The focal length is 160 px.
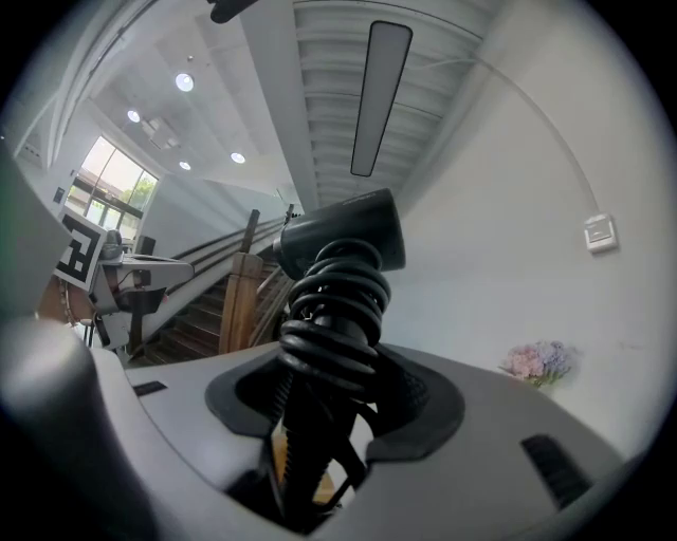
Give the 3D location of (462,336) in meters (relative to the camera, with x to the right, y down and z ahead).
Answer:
(0.602, 0.338, 0.613)

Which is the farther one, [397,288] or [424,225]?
[397,288]

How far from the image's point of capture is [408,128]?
1098 millimetres

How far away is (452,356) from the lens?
25.21 inches

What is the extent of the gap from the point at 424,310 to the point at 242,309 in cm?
122.8

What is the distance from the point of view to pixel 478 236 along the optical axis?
622mm

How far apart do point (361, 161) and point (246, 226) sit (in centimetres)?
295.4

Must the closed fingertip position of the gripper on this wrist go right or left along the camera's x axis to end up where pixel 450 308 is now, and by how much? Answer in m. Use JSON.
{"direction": "right", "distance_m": 0.630}

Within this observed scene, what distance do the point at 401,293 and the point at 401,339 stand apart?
44.2 centimetres

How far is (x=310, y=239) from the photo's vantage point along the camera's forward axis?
5.11 inches

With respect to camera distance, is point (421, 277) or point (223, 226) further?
point (223, 226)

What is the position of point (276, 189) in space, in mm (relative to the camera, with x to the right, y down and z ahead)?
(-2302, -2916, 5550)

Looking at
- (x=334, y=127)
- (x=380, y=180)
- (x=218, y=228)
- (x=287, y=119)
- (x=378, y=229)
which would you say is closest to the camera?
(x=378, y=229)

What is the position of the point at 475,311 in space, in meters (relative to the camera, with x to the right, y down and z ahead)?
(0.626, 0.205, 0.577)

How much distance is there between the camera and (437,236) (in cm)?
100.6

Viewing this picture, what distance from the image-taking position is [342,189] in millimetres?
2234

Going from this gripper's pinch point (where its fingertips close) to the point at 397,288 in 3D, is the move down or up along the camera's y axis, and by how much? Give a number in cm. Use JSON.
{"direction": "down", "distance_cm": 18.9}

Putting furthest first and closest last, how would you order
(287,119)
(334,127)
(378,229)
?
(334,127)
(287,119)
(378,229)

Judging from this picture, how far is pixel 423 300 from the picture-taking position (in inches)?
41.76

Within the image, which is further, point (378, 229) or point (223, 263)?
point (223, 263)

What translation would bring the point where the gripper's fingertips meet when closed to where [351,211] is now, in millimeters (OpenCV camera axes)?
(18, -95, 14)

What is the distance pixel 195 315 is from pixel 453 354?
3.010 m

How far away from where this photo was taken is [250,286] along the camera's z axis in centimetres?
99.1

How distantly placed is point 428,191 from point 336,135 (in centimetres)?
104.3

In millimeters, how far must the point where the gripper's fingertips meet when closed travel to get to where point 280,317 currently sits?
2299

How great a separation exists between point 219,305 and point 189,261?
81.8cm

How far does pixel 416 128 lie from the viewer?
3.529ft
